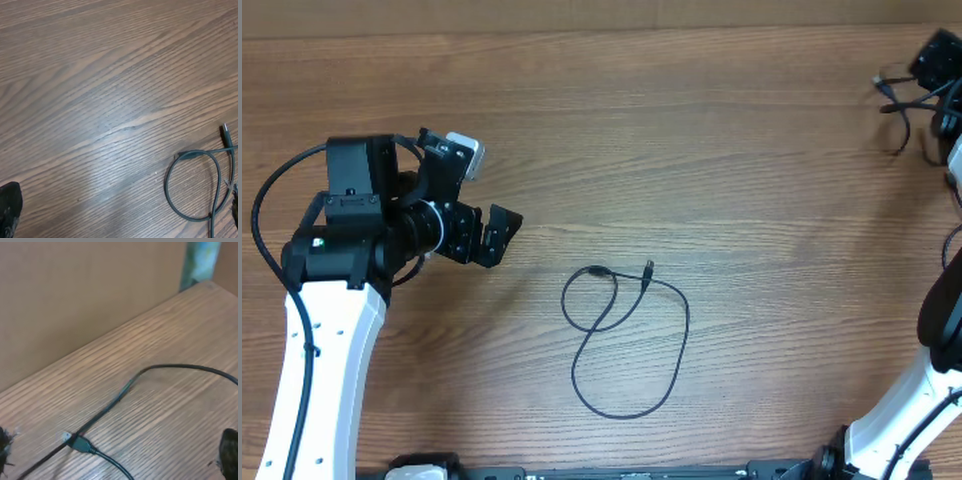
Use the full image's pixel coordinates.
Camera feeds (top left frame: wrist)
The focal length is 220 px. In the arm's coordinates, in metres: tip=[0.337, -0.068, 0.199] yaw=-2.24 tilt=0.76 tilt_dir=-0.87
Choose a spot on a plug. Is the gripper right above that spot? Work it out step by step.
Plug: pixel (225, 132)
Going straight down, the gripper lands at: (102, 186)
Gap right in the picture ≈ 0.191 m
Gap up in the picture ≈ 0.083 m
Picture right, in the arm's axes = (cos(yaw), sin(yaw)) = (cos(-2.24), sin(-2.24)) = (-0.620, -0.784)
Picture up, in the arm's axes = (-sin(yaw), cos(yaw)) = (0.784, -0.620)
Move = gap right * picture right + gap up * picture up = 0.191 * (-0.620, -0.784) + 0.083 * (0.784, -0.620) = (-0.053, -0.201) m
Goal = tip + move = (0.337, -0.068) + (-0.053, -0.201) = (0.284, -0.269) m
Length of the move = sqrt((-0.053)^2 + (-0.201)^2) = 0.208 m
Lined up (within 0.02 m)? 0.208 >= 0.02, so no
